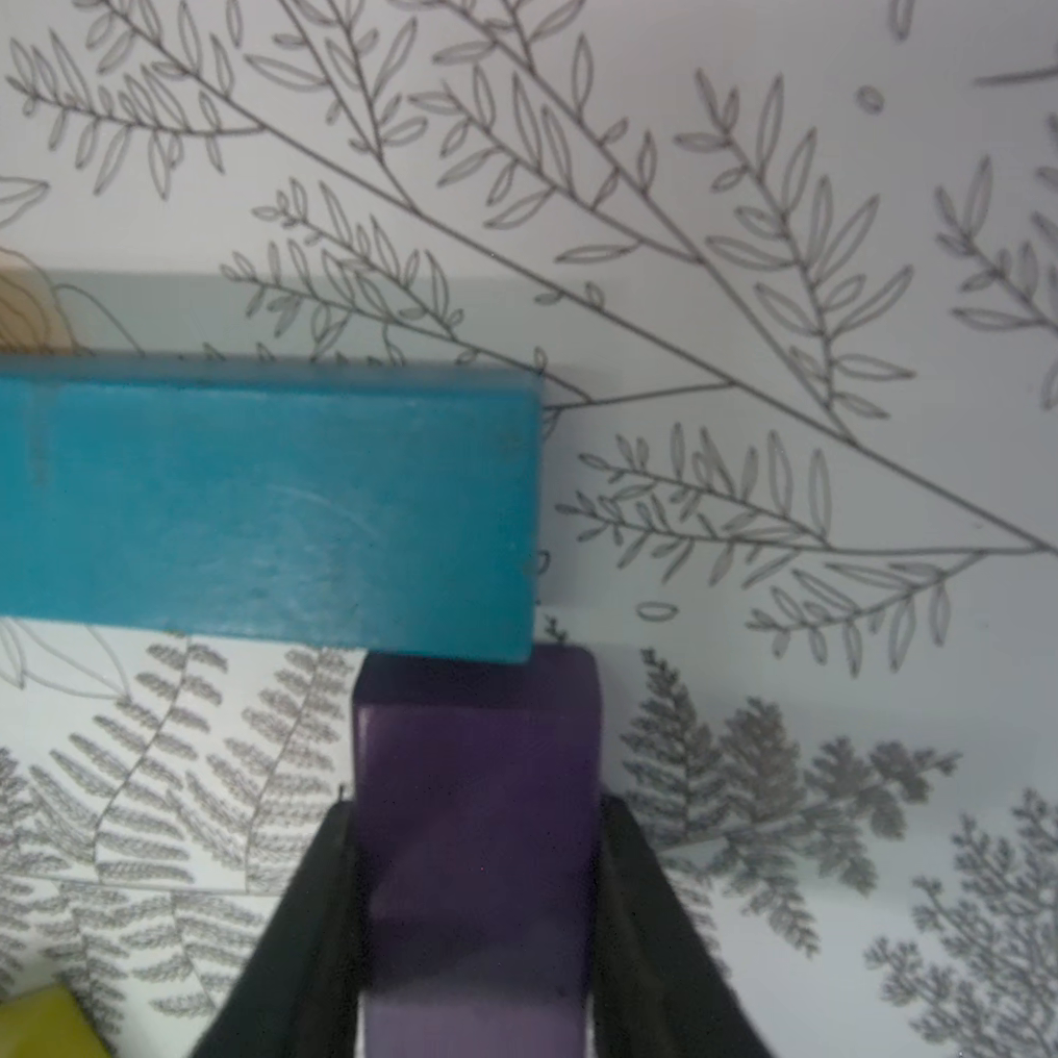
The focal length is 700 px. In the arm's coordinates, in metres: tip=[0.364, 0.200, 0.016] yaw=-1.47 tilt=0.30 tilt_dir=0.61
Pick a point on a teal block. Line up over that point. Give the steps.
Teal block: pixel (313, 504)
Where the gripper would land: (469, 837)
Offset right in the picture ≈ -0.015 m
Offset up in the picture ≈ 0.046 m
Picture right, in the arm's axes = (cos(yaw), sin(yaw)) = (cos(-1.47), sin(-1.47)) = (0.101, -0.995)
Picture up, in the arm's axes = (-sin(yaw), cos(yaw)) = (0.995, 0.101)
Move = offset right * picture right + offset up * picture up = -0.015 * (0.101, -0.995) + 0.046 * (0.995, 0.101) = (0.044, 0.020) m
Target = tip + move = (0.364, 0.200) + (0.044, 0.020) = (0.408, 0.220) m
Distance to move = sqrt(0.044^2 + 0.020^2) = 0.048 m
Lined up already (within 0.02 m)? 0.048 >= 0.02, so no
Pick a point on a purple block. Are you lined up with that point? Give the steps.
Purple block: pixel (473, 738)
Where the gripper would land: (469, 837)
Offset right in the picture ≈ 0.002 m
Offset up in the picture ≈ 0.022 m
Picture right, in the arm's axes = (cos(yaw), sin(yaw)) = (cos(-1.47), sin(-1.47)) = (0.101, -0.995)
Picture up, in the arm's axes = (-sin(yaw), cos(yaw)) = (0.995, 0.101)
Move = offset right * picture right + offset up * picture up = 0.002 * (0.101, -0.995) + 0.022 * (0.995, 0.101) = (0.022, 0.000) m
Target = tip + move = (0.364, 0.200) + (0.022, 0.000) = (0.386, 0.200) m
Distance to move = sqrt(0.022^2 + 0.000^2) = 0.022 m
Lined up (within 0.02 m)? 0.022 >= 0.02, so no
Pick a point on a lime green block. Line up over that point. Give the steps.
Lime green block: pixel (35, 1016)
Where the gripper would land: (469, 837)
Offset right in the picture ≈ -0.070 m
Offset up in the picture ≈ -0.040 m
Picture right, in the arm's axes = (cos(yaw), sin(yaw)) = (cos(-1.47), sin(-1.47)) = (0.101, -0.995)
Picture up, in the arm's axes = (-sin(yaw), cos(yaw)) = (0.995, 0.101)
Move = offset right * picture right + offset up * picture up = -0.070 * (0.101, -0.995) + (-0.040) * (0.995, 0.101) = (-0.047, 0.066) m
Target = tip + move = (0.364, 0.200) + (-0.047, 0.066) = (0.317, 0.266) m
Distance to move = sqrt((-0.047)^2 + 0.066^2) = 0.081 m
Lined up already (within 0.02 m)? 0.081 >= 0.02, so no
